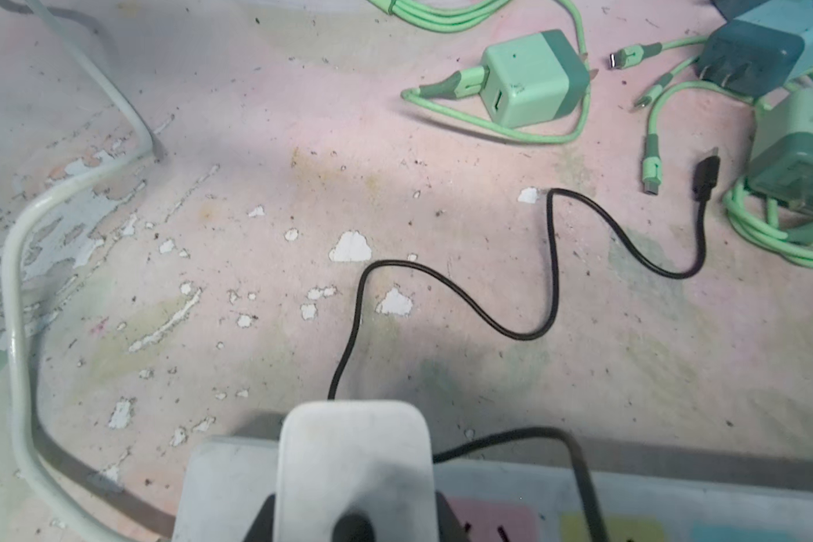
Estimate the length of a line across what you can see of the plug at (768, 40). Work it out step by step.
Actual span ≈ 4.4 cm
Endpoints: (752, 9), (789, 79)
Apparent span = √((789 - 752)² + (79 - 9)²) = 79 px
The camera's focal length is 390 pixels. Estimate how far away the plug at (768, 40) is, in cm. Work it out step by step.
Distance from the camera = focal length · actual span / apparent span = 390 · 4.4 / 79 = 21.7 cm
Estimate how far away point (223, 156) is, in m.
0.222
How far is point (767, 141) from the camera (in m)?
0.200
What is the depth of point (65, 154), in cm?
22.3
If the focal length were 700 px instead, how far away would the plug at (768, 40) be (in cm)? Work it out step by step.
Distance from the camera = focal length · actual span / apparent span = 700 · 4.4 / 79 = 39.0 cm
